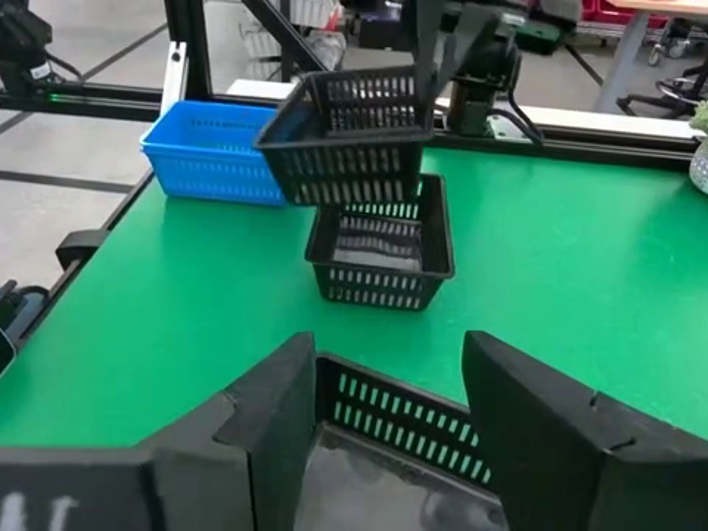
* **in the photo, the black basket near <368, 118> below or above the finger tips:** above
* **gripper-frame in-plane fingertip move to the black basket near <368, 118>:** 0.9 cm right, 3.3 cm up
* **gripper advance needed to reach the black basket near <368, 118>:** 32.5 cm
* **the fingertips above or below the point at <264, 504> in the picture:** above
